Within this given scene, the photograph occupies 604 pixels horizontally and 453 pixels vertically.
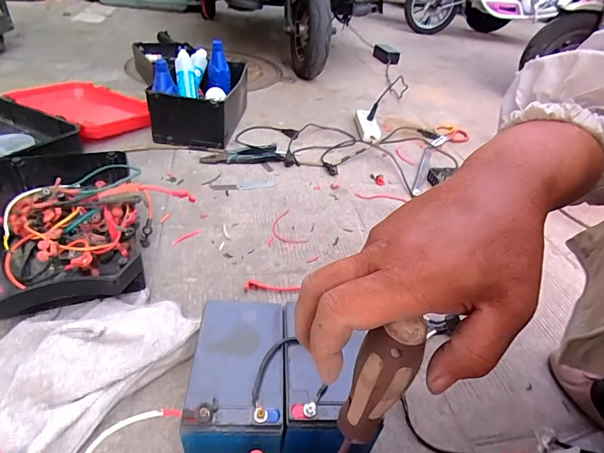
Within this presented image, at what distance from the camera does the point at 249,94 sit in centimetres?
122.8

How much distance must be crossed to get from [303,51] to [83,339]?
1239 mm

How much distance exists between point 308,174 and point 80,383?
0.630 metres

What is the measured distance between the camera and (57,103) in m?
1.158

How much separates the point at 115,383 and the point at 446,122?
1.170 metres

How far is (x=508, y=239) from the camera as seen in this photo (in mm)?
188

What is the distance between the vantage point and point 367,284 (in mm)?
185

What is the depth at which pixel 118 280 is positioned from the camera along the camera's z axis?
506 mm

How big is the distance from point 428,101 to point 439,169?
1.853 ft

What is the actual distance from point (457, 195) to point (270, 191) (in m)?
0.655

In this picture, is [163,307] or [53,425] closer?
[53,425]

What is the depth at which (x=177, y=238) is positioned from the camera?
689mm

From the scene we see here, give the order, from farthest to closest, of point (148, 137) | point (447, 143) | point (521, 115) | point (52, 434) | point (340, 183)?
point (447, 143) > point (148, 137) > point (340, 183) > point (52, 434) > point (521, 115)

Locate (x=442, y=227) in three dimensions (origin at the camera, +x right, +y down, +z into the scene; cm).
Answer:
(7.2, 0.0, 19.4)

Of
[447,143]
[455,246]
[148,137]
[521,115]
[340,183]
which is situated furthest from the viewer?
[447,143]

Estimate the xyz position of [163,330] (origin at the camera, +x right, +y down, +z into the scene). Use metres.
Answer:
(-0.177, 0.132, 0.478)

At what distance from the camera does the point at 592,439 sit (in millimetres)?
477

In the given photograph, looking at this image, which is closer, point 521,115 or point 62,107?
point 521,115

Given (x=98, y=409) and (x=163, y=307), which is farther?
(x=163, y=307)

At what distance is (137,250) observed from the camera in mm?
653

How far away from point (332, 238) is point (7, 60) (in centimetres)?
156.8

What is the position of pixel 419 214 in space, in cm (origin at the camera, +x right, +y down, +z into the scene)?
(6.6, -0.7, 21.1)

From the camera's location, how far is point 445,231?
0.631ft
